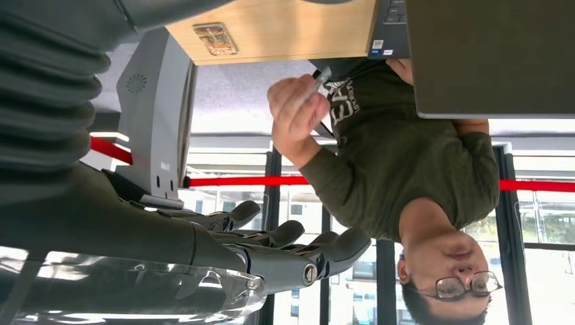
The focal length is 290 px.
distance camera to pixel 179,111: 1.38 m.
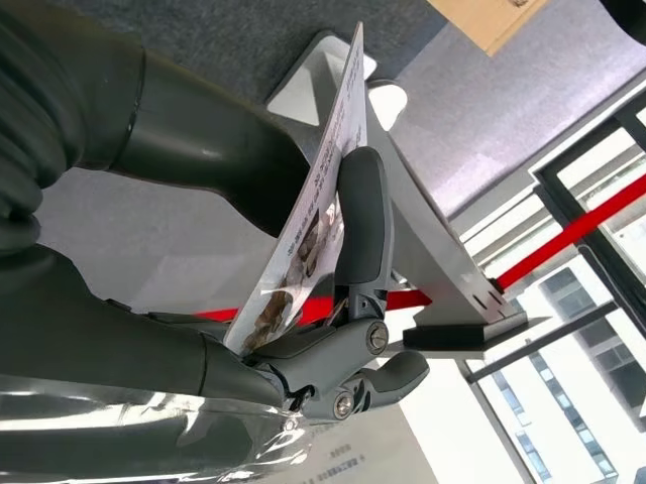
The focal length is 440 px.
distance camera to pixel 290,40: 1.29 m.
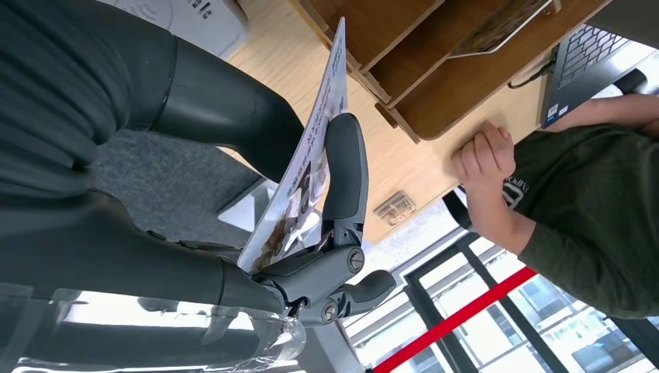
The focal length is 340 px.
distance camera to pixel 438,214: 2.71 m.
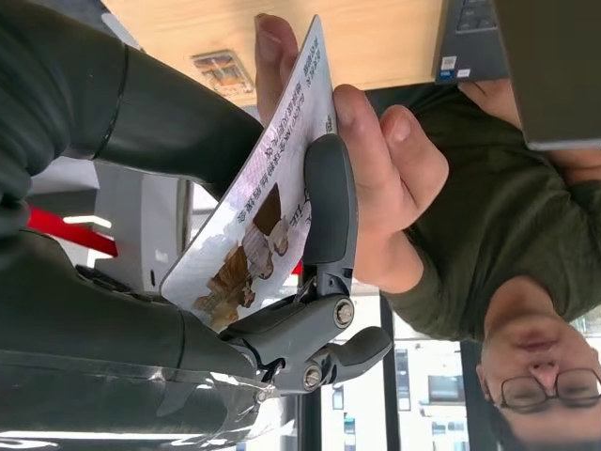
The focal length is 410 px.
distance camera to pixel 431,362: 3.06 m.
